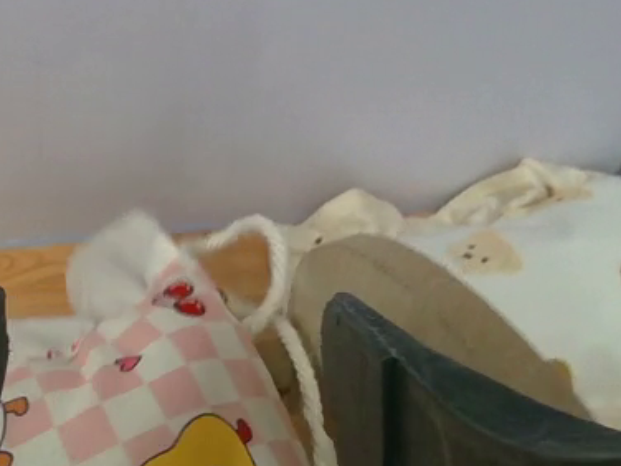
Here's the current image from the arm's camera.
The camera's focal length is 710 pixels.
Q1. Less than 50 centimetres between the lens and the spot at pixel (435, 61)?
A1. Yes

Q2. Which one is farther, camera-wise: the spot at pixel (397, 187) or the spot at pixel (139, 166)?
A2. spot at pixel (397, 187)

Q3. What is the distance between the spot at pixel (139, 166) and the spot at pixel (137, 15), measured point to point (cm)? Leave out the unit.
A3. 11

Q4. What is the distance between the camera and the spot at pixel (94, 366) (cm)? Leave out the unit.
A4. 23

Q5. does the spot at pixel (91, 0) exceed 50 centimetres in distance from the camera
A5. No

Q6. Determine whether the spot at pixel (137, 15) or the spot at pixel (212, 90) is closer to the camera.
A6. spot at pixel (137, 15)

